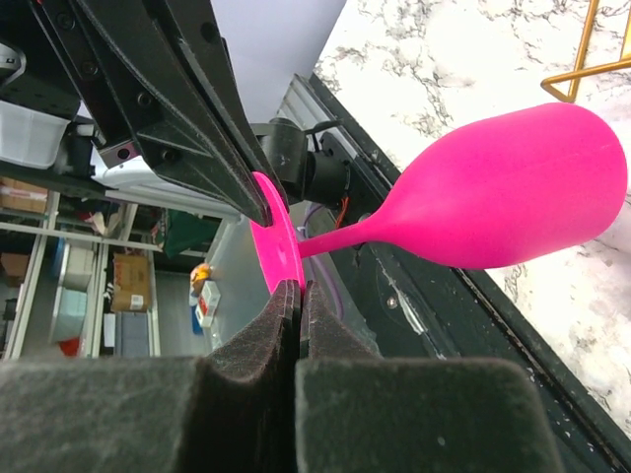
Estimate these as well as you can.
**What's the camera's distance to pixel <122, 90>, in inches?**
Approximately 6.6 in.

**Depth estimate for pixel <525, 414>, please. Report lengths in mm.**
Approximately 31 mm.

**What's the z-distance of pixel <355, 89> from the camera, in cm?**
Approximately 54.2 cm.

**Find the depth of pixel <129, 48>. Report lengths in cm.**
Approximately 14.5 cm.

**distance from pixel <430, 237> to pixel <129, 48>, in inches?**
Approximately 5.7 in.

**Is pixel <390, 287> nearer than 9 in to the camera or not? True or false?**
False.

